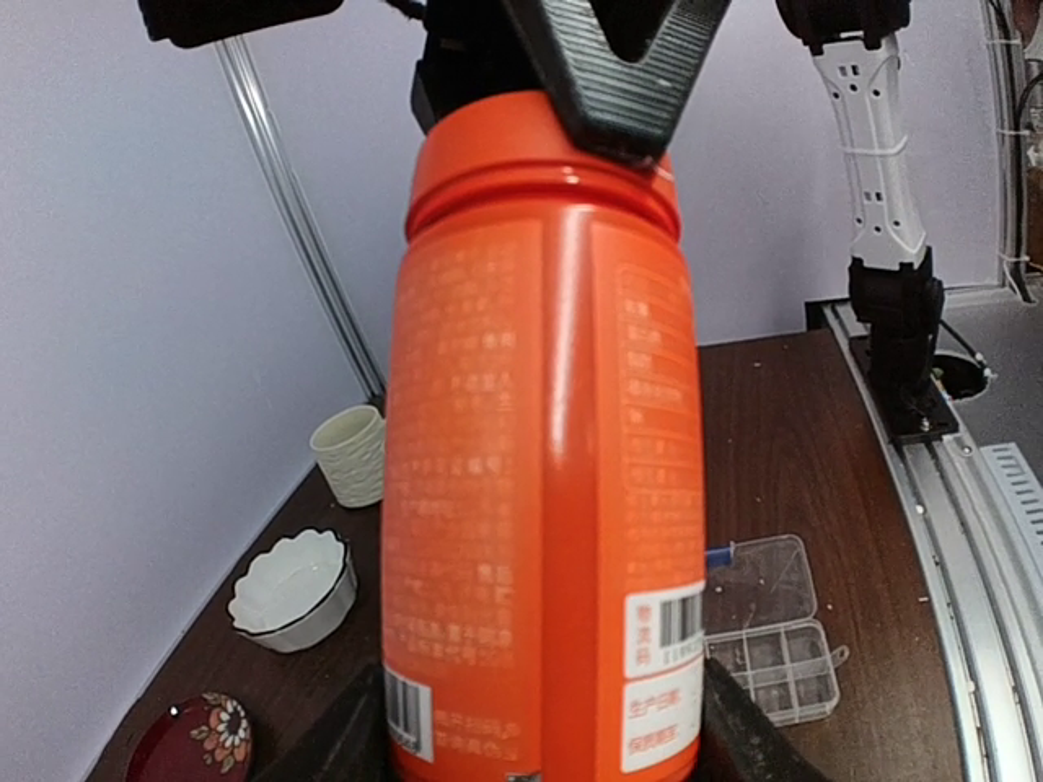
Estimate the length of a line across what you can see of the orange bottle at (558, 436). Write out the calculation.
Actual span ≈ 4.6 cm
Edge pixels: (388, 436), (701, 436)
Span in the image = 701 - 388 = 313 px
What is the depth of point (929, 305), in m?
0.380
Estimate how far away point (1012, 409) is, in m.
0.389
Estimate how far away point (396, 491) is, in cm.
7.7
